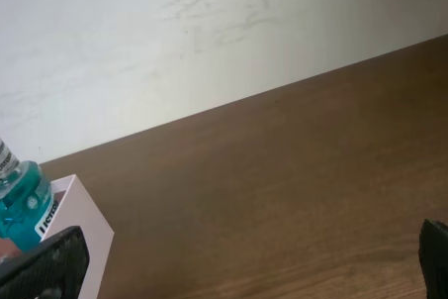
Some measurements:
Aligning the TCP with the bottle near [20, 205] requires a shift to the left.
Looking down the gripper's axis, the fingertips are behind the bottle near [20, 205] by 13.9cm.
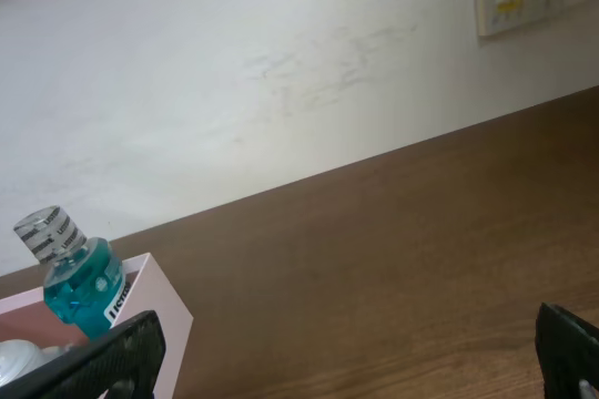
Aligning the TCP with the bottle near [85, 286] requires a shift to the left.
Looking down the gripper's axis, the fingertips are behind the bottle near [85, 286] by 13.9cm.
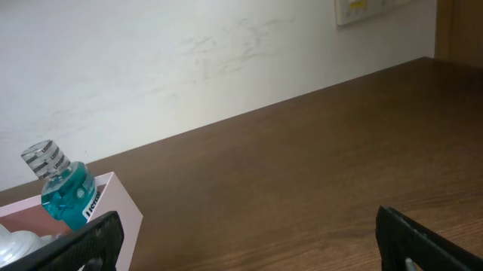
Aligning the TCP with the bottle near [71, 195] requires a shift to the left.
Looking down the gripper's axis, the fingertips are behind the bottle near [71, 195] by 14.0cm.
